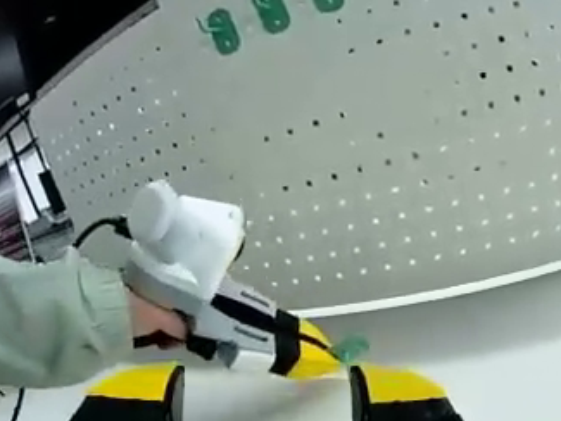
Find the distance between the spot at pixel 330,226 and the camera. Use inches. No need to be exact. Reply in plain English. The camera is separated from the spot at pixel 330,226 by 14 inches.
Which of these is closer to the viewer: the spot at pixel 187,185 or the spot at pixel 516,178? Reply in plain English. Looking at the spot at pixel 187,185 and the spot at pixel 516,178, what sits nearer the lens is the spot at pixel 516,178.
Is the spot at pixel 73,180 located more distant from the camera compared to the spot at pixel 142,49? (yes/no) Yes
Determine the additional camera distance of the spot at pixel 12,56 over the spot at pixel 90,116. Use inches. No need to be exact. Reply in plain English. Taking the spot at pixel 90,116 as the reference, the spot at pixel 12,56 is farther away by 4 inches.
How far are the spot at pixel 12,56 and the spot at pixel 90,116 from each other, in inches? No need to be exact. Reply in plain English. The spot at pixel 90,116 lies at a distance from the spot at pixel 12,56 of about 13 inches.
